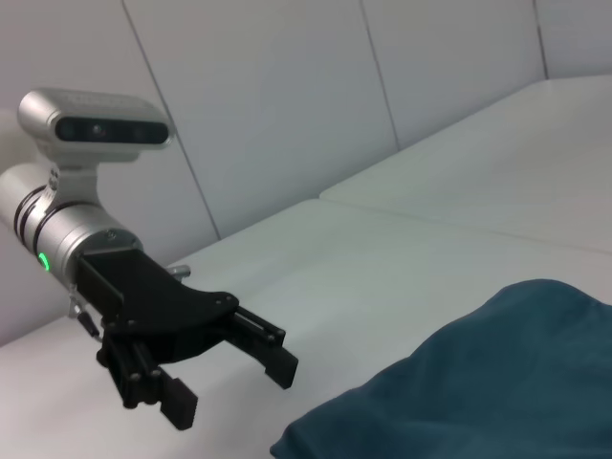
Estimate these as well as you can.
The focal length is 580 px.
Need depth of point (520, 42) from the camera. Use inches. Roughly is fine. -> 46 inches
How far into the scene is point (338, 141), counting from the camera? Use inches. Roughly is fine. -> 41 inches
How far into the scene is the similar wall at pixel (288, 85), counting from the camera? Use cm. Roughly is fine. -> 98 centimeters
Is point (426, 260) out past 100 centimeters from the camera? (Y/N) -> N
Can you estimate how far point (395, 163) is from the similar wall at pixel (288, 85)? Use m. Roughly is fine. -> 0.23 meters
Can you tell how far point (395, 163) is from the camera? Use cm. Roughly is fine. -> 101 centimeters
